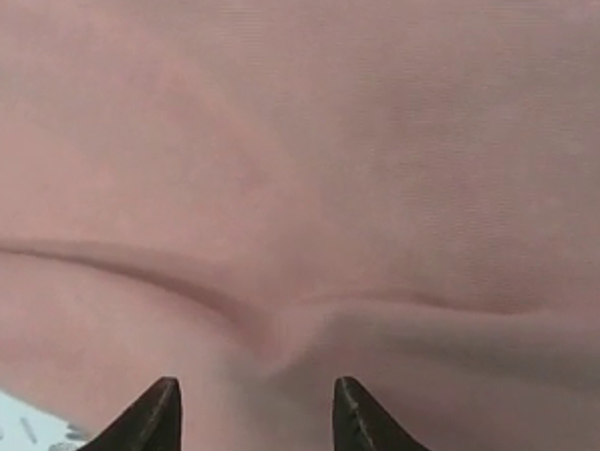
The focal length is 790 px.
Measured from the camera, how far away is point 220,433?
0.642 feet

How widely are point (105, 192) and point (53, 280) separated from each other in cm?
3.0

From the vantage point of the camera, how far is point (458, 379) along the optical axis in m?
0.17

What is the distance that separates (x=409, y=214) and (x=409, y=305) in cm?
1.9

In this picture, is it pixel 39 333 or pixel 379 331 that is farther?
pixel 39 333

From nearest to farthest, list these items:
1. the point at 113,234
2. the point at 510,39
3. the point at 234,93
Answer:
1. the point at 510,39
2. the point at 234,93
3. the point at 113,234

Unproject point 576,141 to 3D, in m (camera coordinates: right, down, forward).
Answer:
(0.053, -0.016, 0.155)

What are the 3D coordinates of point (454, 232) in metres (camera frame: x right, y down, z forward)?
(0.032, 0.002, 0.168)

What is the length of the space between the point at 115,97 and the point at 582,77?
0.346ft

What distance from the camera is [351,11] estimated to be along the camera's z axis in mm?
167

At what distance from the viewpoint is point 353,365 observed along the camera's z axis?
17.9 centimetres

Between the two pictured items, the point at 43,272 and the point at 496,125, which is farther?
the point at 43,272

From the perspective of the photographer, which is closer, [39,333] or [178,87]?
[178,87]

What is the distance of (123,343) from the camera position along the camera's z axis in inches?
7.99

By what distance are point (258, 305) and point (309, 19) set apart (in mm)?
66

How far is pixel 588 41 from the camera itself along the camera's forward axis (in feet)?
0.49

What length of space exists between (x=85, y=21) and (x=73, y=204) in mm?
46

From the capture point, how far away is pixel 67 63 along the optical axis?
7.71 inches

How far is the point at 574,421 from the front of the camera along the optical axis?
0.16m

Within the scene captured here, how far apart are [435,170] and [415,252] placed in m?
0.02

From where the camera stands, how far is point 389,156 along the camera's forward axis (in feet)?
0.56

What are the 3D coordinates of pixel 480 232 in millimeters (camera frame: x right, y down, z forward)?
(37, 2, 166)

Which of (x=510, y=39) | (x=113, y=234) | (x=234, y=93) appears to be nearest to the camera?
(x=510, y=39)
